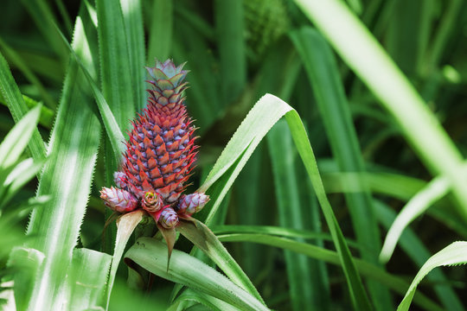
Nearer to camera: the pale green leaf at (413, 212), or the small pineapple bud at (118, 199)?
small pineapple bud
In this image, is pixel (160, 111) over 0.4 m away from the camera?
Yes
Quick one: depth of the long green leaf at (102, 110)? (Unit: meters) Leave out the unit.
0.742
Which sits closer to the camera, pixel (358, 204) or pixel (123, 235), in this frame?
pixel (123, 235)
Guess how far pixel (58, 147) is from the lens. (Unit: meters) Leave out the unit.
0.747
